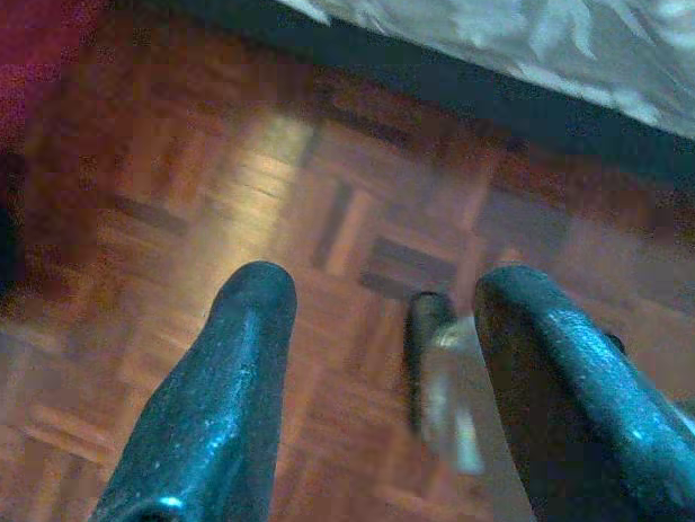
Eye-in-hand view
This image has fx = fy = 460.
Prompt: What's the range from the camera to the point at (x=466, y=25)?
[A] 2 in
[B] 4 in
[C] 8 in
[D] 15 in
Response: D

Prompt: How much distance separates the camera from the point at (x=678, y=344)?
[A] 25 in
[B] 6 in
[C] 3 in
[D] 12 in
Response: A

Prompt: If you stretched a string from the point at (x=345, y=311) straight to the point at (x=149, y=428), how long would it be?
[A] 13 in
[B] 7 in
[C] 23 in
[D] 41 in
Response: C

